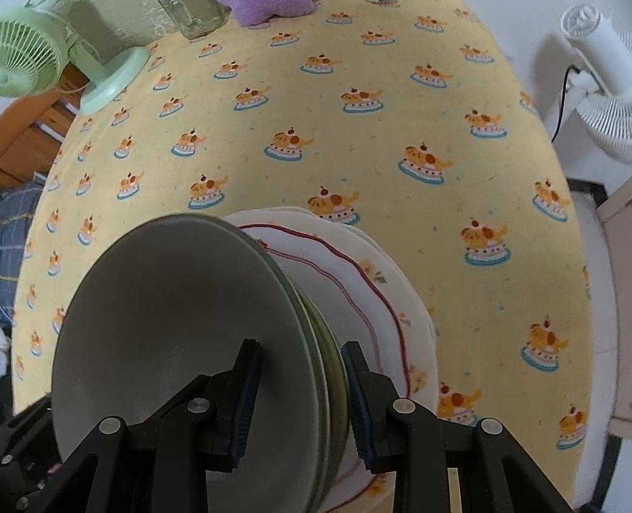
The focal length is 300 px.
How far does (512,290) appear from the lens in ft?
0.572

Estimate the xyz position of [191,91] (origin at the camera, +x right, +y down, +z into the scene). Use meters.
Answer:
(-0.152, -0.211, 0.306)

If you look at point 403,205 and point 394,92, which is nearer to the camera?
point 403,205

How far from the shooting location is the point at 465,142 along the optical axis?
0.214 m

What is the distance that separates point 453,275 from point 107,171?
1.299 feet

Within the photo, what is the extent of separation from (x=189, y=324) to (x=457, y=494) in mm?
204

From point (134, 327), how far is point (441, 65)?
1.125 ft

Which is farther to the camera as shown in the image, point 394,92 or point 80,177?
point 80,177

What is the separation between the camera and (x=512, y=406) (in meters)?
0.150

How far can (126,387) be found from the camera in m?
0.111

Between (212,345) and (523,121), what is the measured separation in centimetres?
31.0

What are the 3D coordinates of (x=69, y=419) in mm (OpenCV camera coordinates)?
(-110, 71, 82)

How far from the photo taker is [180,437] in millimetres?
58

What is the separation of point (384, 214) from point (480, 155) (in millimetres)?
102

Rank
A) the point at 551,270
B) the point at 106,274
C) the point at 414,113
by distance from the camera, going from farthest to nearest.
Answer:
the point at 414,113 → the point at 551,270 → the point at 106,274

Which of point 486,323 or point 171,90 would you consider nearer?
point 486,323

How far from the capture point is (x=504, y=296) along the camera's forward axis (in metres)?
0.174

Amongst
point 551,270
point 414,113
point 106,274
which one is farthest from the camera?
point 414,113

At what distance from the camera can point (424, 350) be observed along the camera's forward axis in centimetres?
13.9

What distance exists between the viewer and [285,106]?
10.28 inches

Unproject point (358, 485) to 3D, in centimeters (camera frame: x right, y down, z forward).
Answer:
(2.3, 11.4, 11.6)

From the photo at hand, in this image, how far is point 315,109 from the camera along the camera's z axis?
25.2 cm

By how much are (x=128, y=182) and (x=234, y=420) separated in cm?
31.4
